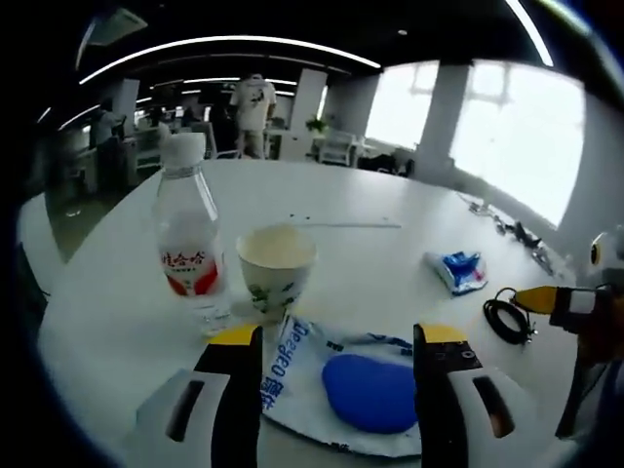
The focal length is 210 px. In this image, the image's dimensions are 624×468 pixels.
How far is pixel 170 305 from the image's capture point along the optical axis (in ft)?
0.57

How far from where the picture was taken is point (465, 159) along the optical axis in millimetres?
2129

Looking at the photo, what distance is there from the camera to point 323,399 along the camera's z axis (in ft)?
0.43

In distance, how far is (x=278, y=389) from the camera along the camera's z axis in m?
0.13

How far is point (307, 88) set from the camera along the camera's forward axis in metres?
4.32

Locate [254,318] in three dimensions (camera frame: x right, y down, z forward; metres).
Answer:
(-0.082, 0.084, 0.198)

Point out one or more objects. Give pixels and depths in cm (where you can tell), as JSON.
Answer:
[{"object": "water bottle", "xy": [188, 238]}, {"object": "paper cup", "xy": [275, 265], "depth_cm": 16.8}, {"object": "big white table", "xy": [390, 243], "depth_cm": 40.5}]

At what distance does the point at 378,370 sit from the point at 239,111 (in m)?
2.66

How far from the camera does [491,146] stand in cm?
173.2

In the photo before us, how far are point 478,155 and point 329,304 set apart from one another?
2.74m

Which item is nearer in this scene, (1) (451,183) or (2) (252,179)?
(2) (252,179)

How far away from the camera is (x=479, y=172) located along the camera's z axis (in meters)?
1.98

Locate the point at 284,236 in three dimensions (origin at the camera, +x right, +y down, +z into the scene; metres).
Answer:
(-0.047, -0.003, 0.202)

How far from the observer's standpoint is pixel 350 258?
33.0 centimetres

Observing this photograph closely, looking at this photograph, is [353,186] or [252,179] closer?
[252,179]

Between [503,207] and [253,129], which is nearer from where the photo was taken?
[503,207]

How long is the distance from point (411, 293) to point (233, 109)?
8.890 ft

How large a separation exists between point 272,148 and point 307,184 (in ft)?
8.34
